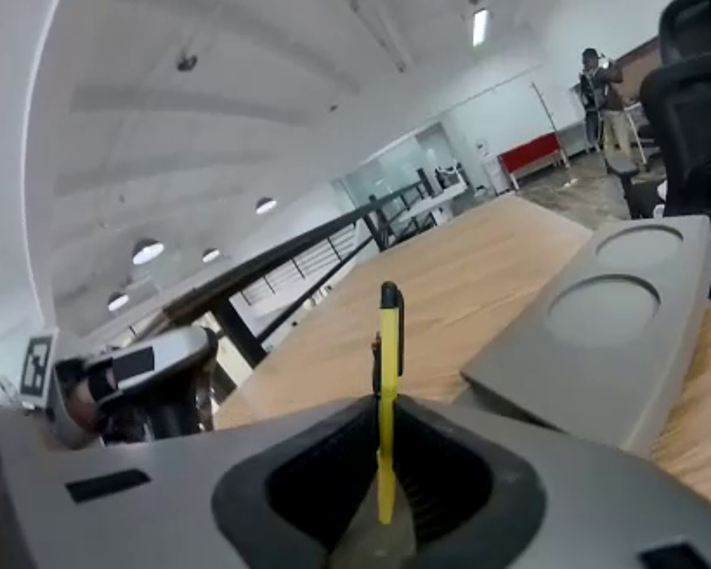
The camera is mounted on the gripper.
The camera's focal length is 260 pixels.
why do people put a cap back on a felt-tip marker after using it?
It keeps the tip from drying out.

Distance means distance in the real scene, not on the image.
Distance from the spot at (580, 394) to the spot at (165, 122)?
About 4.67 m, straight-line.

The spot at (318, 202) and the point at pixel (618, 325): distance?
It comes to 6.34 m.

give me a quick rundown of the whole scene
A gripper is holding a yellow and black pen above a light wooden table, with a grey block with round recesses on the right. Another gripper-like device with a black-and-white square marker is on the left. Behind are a dark railing, white walls and ceiling, a black office chair and a person standing in the background.

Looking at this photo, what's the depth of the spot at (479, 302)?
The camera is 0.37 m from the spot at (479, 302).

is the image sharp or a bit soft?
a bit soft and blurry

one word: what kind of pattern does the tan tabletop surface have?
Woodgrain

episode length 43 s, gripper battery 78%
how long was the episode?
The episode was 43 s long.

